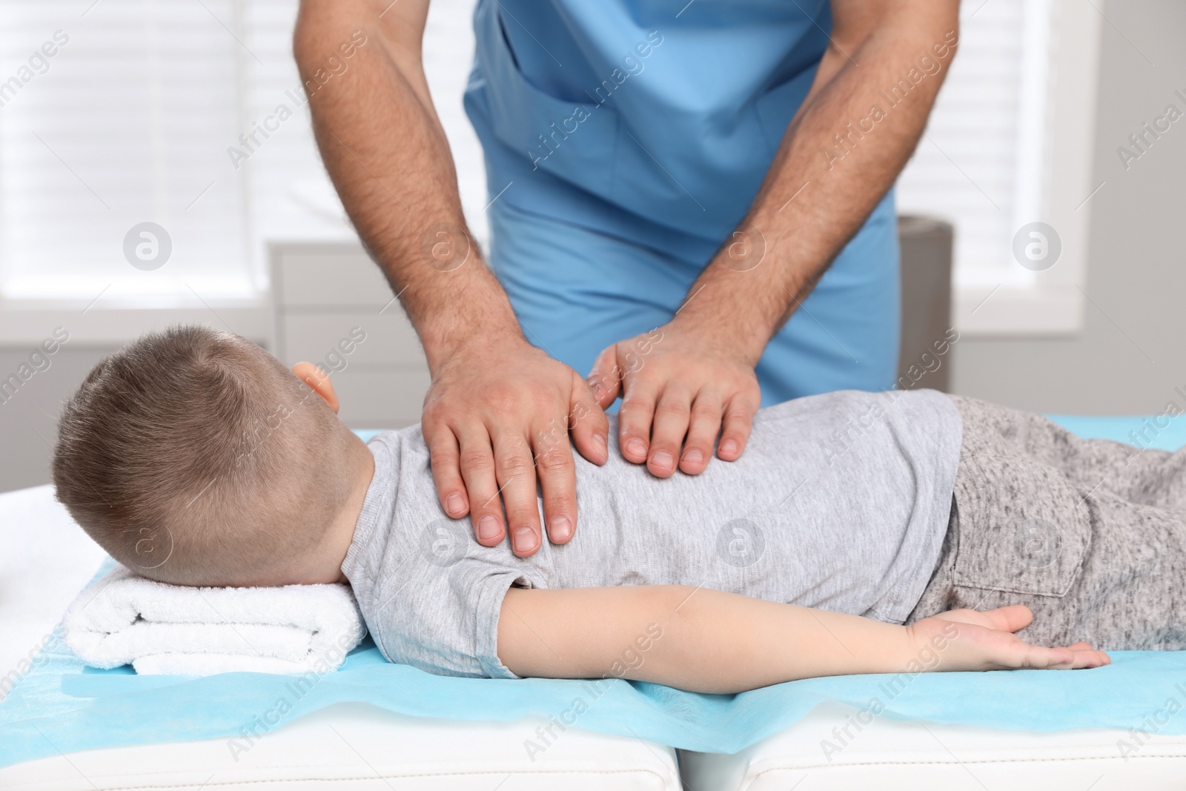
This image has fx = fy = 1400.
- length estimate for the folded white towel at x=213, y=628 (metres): 0.193
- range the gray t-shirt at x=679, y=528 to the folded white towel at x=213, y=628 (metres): 0.307
